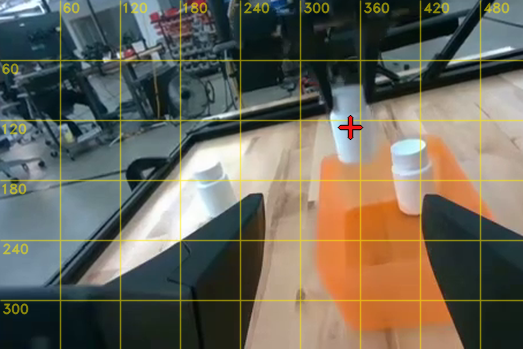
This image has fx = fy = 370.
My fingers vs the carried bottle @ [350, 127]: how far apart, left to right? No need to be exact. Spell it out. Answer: right by three centimetres
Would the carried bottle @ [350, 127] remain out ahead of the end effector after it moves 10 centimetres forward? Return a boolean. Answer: true
